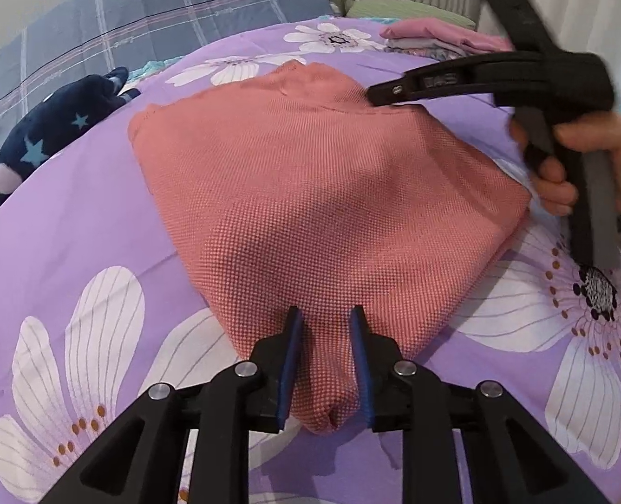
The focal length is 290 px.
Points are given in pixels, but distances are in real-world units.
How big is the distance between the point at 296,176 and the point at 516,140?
5.45 inches

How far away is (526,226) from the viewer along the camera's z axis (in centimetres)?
16.3

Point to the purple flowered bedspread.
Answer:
[74,229]

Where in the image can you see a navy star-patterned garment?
[46,141]

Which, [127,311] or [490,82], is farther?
[127,311]

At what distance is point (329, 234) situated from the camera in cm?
13.2

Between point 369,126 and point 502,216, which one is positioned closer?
point 502,216

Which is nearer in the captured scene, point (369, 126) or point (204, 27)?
point (369, 126)

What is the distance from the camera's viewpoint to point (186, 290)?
0.142m

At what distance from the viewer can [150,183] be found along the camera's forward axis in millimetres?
172

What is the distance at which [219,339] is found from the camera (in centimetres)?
12.7

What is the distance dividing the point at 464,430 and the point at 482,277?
11.0cm

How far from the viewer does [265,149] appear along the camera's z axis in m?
0.165

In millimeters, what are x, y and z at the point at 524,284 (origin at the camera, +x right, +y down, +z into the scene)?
(132, 22, 141)

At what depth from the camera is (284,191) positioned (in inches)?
5.51

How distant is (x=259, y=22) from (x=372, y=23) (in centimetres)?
41.7

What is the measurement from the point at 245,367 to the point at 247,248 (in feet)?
0.185

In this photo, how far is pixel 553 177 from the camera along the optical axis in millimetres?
121

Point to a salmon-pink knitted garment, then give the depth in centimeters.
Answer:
(320, 201), 13.7 centimeters

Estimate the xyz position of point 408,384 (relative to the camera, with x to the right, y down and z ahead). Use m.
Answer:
(0.026, 0.037, 0.069)
